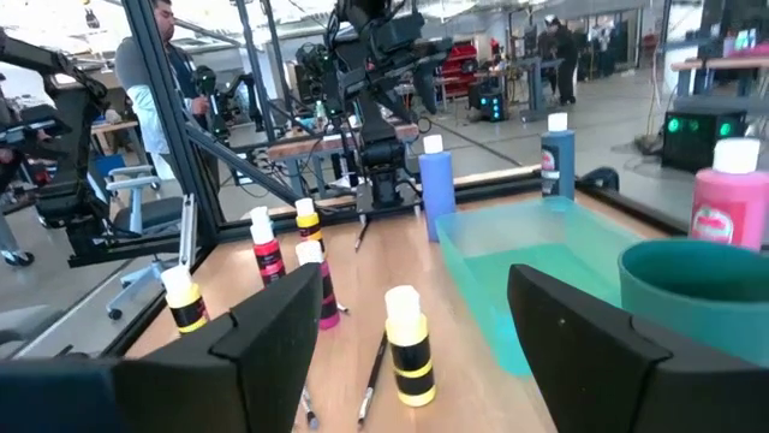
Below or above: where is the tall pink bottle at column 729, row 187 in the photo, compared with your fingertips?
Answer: The tall pink bottle at column 729, row 187 appears above the fingertips in the photo.
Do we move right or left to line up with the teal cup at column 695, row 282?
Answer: Hmm, right.
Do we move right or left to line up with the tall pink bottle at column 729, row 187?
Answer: Hmm, right.
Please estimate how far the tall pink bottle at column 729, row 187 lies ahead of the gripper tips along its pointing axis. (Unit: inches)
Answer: Roughly 8.5 inches.
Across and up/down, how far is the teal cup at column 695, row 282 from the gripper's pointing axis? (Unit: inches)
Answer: It's 8.2 inches right and 3.4 inches down.
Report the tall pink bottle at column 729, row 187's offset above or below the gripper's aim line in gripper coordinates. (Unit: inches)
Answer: Move 1.4 inches down.
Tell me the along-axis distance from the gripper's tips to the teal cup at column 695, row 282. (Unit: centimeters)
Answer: 14.3 centimeters from the fingertips.
